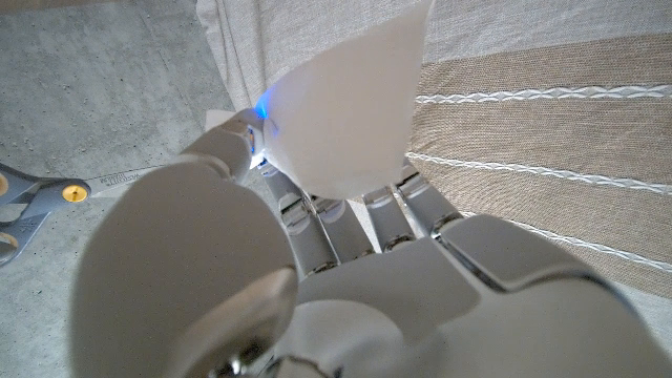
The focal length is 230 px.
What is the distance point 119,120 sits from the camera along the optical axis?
648mm

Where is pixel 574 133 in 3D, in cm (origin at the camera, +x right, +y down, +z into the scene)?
(32.6, -7.5, 31.3)

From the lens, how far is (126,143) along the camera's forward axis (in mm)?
668

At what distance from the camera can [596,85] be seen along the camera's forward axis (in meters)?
0.280

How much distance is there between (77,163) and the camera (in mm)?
606

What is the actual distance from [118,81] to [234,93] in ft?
0.990

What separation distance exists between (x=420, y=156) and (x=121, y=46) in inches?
31.79

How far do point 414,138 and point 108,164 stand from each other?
806 millimetres

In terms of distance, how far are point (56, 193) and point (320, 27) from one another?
0.476m

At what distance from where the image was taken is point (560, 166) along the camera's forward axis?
1.115 feet

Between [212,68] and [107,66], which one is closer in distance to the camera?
[107,66]

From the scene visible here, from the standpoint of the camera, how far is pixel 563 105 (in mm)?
306

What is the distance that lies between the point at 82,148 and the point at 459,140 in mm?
893

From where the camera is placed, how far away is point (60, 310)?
64.6 centimetres

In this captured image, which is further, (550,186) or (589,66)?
(550,186)

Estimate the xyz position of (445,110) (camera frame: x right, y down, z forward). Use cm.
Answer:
(19.8, -13.4, 40.4)

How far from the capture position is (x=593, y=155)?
31.2 centimetres

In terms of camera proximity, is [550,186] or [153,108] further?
[153,108]

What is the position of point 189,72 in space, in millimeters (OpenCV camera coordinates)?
(-449, -356, 742)

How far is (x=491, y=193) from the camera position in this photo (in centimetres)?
42.2

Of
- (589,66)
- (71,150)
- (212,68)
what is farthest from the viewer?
(212,68)

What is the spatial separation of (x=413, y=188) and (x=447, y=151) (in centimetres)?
37.3

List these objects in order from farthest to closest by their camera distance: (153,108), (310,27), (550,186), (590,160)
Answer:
(153,108) > (310,27) > (550,186) > (590,160)
